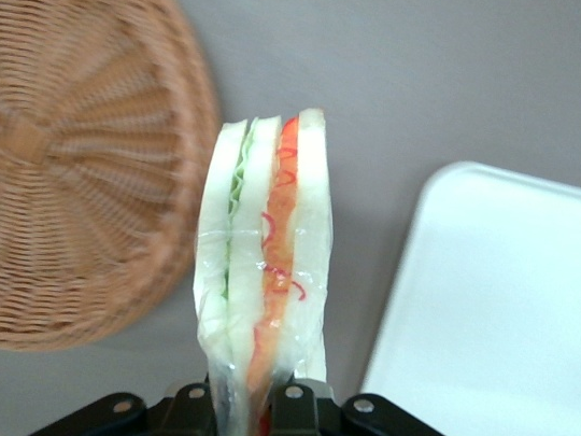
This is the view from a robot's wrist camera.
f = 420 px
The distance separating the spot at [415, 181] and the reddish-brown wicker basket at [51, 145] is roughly 10.7 in.
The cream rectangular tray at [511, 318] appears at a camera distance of 13.3 in.
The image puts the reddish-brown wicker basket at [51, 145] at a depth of 11.9 in.
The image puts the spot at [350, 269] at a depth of 13.2 in.
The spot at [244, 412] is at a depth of 4.8 in.
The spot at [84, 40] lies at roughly 11.4 in from the camera.
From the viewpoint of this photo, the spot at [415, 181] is 12.6 in away.
